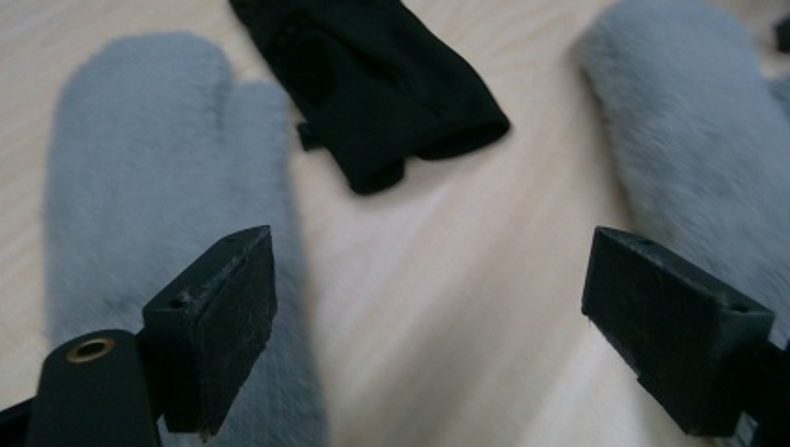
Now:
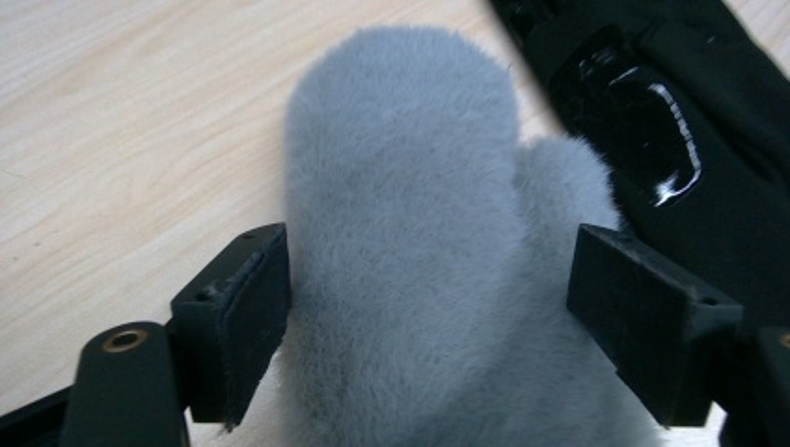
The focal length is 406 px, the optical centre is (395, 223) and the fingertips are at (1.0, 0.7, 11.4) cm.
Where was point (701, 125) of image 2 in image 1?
[343, 58]
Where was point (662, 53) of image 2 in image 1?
[326, 19]
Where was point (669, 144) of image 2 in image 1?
[326, 73]
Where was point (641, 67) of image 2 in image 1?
[311, 30]
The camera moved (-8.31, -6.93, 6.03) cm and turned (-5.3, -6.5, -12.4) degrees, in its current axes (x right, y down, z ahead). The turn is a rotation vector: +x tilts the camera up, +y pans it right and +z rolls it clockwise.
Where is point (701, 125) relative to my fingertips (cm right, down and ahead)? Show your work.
Match in image 1: (343, 58)
Lens distortion: small
Corrected for the turn = (343, 58) rotated by (5.3, 6.5, 12.4) degrees = (430, 11)
Parallax in x = 430 - 701 = -271 px
Pixels from centre = 430 - 395 = 35 px
Depth = (focal length * move right - pixels from centre * move ahead) / parallax = (406 * (-8.31) - 35 * 6.03) / (-271) = (-3373.86 - 211.05) / (-271) = -3584.91 / (-271) = 13.2 cm
Right of the camera: about 10.1 cm
Down from the camera: about -3.2 cm
From the fingertips = (right, down, depth) - fingertips = (10.1, -3.2, 13.2) - (1.0, 0.7, 11.4) = (9.1, -3.9, 1.8) cm
Between the fingers? no
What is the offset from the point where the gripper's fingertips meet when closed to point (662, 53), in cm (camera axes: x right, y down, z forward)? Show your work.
Match in image 1: (326, 19)
Lens distortion: small
Corrected for the turn = (326, 19) rotated by (5.3, 6.5, 12.4) degrees = (421, -34)
Parallax in x = 421 - 662 = -241 px
Pixels from centre = 421 - 395 = 26 px
Depth = (focal length * move right - pixels from centre * move ahead) / parallax = (406 * (-8.31) - 26 * 6.03) / (-241) = (-3373.86 - 156.78) / (-241) = -3530.64 / (-241) = 14.6 cm
Right of the camera = (x - centre x) * depth / focal length = (662 - 395) * 14.6 / 406 = 9.6 cm
Down from the camera = (y - centre y) * depth / focal length = (53 - 223) * 14.6 / 406 = -6.1 cm
From the fingertips = (right, down, depth) - fingertips = (9.6, -6.1, 14.6) - (1.0, 0.7, 11.4) = (8.6, -6.8, 3.2) cm
Between the fingers? no
